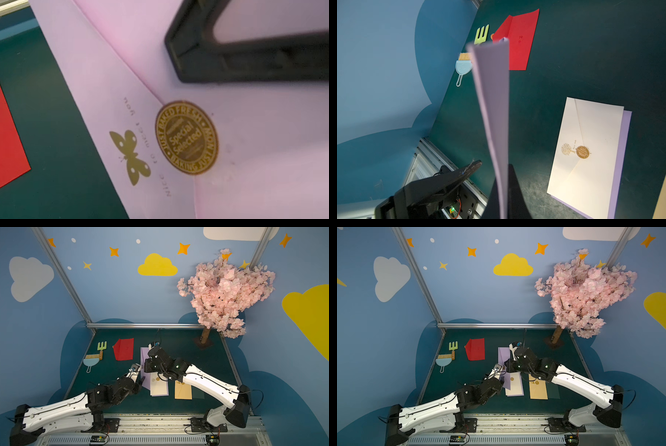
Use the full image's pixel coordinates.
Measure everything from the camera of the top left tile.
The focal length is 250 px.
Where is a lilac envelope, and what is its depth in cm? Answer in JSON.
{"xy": [296, 173], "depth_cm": 7.4}
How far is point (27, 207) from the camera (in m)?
0.32
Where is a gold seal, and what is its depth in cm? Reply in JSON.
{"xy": [187, 137], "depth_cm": 9.3}
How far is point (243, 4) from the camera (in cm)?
6.6
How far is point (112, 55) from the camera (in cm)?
10.6
